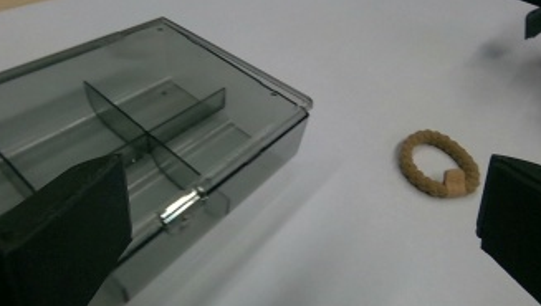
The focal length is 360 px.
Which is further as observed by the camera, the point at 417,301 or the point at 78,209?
the point at 417,301

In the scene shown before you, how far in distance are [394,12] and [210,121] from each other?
28.9 cm

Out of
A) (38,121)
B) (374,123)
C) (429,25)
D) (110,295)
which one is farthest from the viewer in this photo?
(429,25)

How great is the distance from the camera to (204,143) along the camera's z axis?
226mm

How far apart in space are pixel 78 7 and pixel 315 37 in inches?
8.64

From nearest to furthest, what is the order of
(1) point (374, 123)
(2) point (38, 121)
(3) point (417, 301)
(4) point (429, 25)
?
(3) point (417, 301) < (2) point (38, 121) < (1) point (374, 123) < (4) point (429, 25)

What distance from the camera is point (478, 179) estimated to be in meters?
0.231

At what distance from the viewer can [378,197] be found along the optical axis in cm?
21.7

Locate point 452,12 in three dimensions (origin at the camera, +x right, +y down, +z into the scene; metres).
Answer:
(0.223, -0.173, 0.431)

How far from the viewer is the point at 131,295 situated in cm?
15.6

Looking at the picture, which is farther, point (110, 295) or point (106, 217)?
point (110, 295)

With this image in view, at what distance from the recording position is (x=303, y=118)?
18.8 centimetres

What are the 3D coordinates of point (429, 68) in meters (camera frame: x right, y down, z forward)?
(0.147, -0.078, 0.329)

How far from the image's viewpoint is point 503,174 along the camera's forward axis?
3.11 inches

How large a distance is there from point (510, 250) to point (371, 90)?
228mm

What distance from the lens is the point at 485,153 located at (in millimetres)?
258

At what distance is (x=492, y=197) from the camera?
8.2 cm

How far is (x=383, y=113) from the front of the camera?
27.4cm

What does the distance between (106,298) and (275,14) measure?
0.304 m

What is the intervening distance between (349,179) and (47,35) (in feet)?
0.856

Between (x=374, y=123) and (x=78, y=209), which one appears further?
(x=374, y=123)

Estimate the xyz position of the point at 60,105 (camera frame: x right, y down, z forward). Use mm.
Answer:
(-122, -28, 207)

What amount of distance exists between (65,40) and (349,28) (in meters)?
0.262
